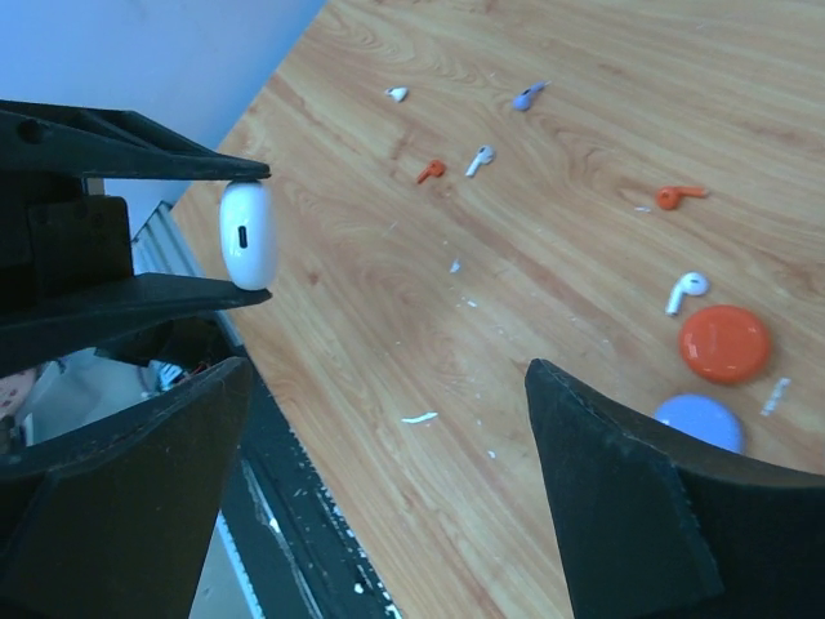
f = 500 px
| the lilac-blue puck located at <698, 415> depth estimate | 30.2 cm |
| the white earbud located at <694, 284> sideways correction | 19.8 cm to the right |
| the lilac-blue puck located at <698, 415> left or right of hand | right |
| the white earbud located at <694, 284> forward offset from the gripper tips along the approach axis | 14.7 cm |
